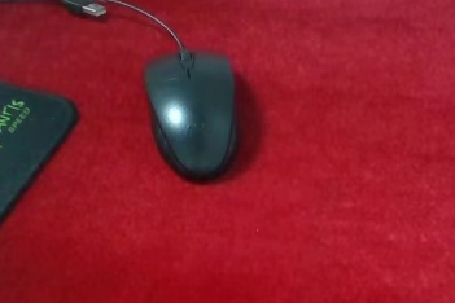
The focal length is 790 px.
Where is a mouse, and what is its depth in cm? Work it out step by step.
Position in the image: (191, 84)
Endpoints: (151, 123), (233, 109)
Apparent size = √((233 − 151)² + (123 − 109)²) = 83 px
True size ≈ 5.0 cm
Distance from the camera = focal length × true size ÷ apparent size = 790 × 5.0 ÷ 83 = 47.6 cm
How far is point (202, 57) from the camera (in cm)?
51.4
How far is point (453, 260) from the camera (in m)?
0.450
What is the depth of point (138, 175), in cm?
48.7
